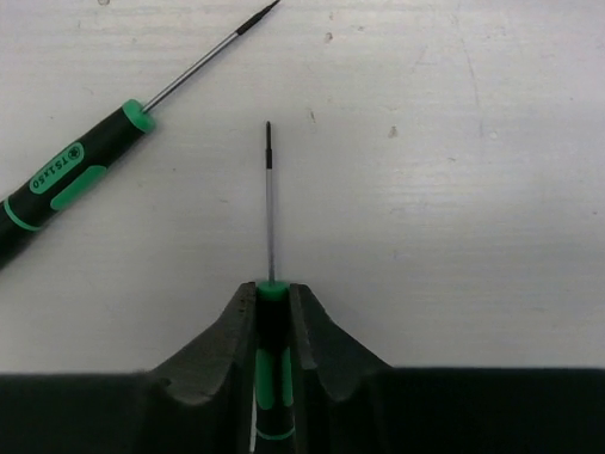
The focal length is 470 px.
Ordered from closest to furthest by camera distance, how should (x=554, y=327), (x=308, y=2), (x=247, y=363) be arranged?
1. (x=247, y=363)
2. (x=308, y=2)
3. (x=554, y=327)

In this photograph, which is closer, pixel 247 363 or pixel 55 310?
pixel 247 363

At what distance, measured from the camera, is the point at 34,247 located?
0.150m

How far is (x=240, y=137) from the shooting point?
0.139 m

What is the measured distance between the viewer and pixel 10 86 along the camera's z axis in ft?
0.452

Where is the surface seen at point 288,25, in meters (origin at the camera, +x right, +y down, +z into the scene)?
(-0.004, -0.056, 0.131)

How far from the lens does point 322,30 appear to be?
13.1cm

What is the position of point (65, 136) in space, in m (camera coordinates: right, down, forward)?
(-0.074, -0.028, 0.141)

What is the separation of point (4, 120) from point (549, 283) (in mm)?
176

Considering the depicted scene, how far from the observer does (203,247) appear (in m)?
0.148

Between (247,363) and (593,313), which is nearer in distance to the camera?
(247,363)

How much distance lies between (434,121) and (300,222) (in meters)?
0.049

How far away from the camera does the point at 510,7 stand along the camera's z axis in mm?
128

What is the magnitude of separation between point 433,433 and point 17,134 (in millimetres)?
153

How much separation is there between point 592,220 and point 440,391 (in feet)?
0.428

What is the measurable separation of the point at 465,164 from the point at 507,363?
67mm

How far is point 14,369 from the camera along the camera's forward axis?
16.3 centimetres

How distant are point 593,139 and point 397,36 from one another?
0.204 ft

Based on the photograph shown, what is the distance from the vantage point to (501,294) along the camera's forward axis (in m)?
0.148

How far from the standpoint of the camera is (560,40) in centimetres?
12.9

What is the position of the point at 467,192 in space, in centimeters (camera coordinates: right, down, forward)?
(4.8, -1.0, 14.1)

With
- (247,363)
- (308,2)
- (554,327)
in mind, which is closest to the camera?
(247,363)
